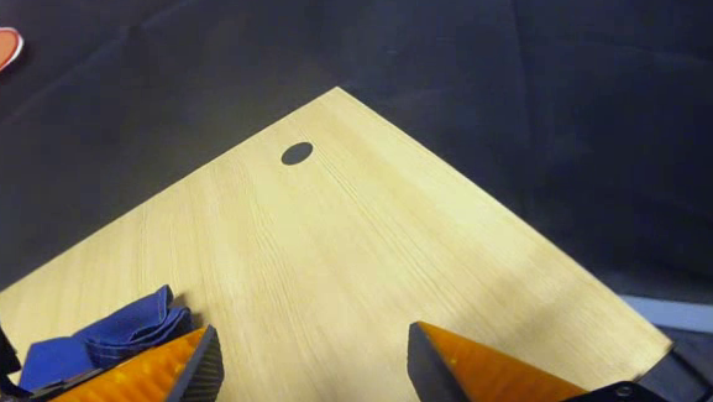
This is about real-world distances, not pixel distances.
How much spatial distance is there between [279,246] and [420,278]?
19.2cm

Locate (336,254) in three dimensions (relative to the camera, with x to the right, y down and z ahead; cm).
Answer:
(-2.1, 6.8, 44.1)

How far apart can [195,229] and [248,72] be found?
0.320 meters

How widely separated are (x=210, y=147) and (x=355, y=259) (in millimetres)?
432

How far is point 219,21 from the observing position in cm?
54.4

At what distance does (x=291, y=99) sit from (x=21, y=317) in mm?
778

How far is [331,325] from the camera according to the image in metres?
0.373

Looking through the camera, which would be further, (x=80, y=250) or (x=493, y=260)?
(x=80, y=250)

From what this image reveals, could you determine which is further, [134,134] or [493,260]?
[134,134]

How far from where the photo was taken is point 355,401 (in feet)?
0.997

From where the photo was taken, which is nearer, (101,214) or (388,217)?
(388,217)

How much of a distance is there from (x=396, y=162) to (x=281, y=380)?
326 mm

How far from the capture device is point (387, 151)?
53.3 cm

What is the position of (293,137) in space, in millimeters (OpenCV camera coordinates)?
(-106, -121, 658)

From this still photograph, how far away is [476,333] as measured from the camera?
1.018ft

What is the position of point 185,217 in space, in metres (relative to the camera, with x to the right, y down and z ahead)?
(-0.280, 0.035, 0.613)

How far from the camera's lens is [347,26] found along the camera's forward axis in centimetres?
65.3

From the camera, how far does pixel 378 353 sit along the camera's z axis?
13.11 inches

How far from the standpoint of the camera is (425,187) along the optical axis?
456 millimetres

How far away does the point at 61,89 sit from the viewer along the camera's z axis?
476 millimetres

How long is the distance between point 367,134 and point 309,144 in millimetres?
102
